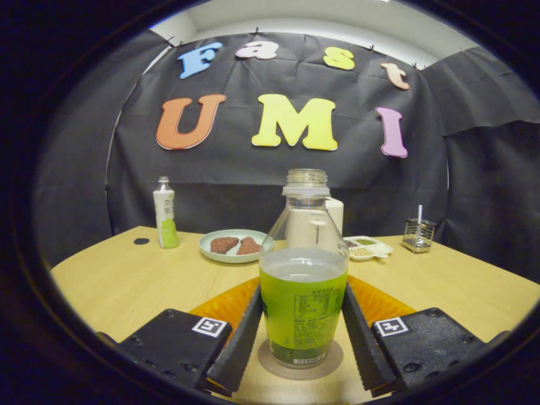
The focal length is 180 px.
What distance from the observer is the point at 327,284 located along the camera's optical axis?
0.293 ft

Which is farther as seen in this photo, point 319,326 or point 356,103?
point 356,103

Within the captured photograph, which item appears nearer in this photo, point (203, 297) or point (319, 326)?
point (319, 326)

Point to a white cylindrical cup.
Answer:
(335, 212)

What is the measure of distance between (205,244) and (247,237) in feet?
0.425

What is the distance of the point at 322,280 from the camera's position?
0.089 meters

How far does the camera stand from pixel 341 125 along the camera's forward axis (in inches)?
24.96

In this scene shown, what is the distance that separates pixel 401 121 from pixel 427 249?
69.5 centimetres

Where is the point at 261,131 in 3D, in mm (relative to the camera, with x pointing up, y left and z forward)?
(305, 41, 640)

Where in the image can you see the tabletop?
[125, 281]

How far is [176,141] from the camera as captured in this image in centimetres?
63.3

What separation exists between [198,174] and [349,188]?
580 mm

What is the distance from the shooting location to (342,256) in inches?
3.92

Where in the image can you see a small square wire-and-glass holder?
(418, 234)

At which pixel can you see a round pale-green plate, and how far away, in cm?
[210, 253], 38.2 cm

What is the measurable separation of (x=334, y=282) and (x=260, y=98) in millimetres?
775

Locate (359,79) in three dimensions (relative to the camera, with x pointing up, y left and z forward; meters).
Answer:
(0.730, -0.403, 0.615)

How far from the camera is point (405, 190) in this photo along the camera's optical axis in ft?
2.099

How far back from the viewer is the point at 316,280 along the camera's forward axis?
0.291 feet

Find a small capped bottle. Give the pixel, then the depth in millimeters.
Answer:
(166, 216), 424 millimeters

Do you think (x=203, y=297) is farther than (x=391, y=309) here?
Yes

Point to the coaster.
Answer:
[328, 363]

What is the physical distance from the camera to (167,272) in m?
0.312
